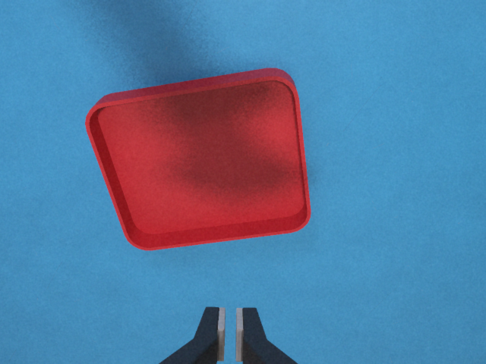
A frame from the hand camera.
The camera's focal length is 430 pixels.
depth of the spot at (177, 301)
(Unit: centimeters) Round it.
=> 54cm
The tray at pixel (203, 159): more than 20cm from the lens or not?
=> yes
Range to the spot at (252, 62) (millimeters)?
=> 396mm
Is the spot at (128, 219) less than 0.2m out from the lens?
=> no
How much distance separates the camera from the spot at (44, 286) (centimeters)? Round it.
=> 53cm
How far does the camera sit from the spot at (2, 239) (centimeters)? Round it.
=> 50cm
